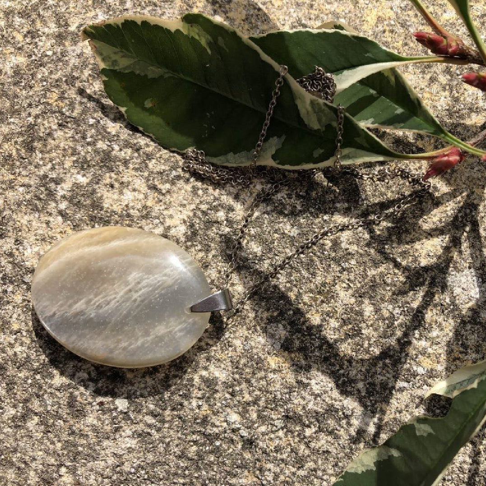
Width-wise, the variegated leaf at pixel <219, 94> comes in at one inch.
